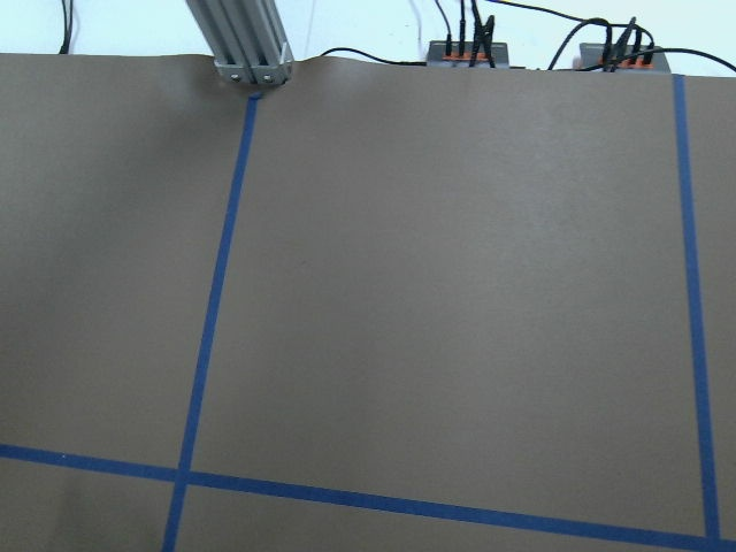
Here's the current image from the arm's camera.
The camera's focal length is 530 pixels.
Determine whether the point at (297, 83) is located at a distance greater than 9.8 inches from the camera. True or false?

true

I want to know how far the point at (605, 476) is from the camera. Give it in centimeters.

39.2 centimeters

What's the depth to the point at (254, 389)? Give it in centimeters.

43.3 centimeters

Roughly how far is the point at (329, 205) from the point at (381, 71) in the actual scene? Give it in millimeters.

150 millimeters

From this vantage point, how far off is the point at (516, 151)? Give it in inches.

19.0 inches

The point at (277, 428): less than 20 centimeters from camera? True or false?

false

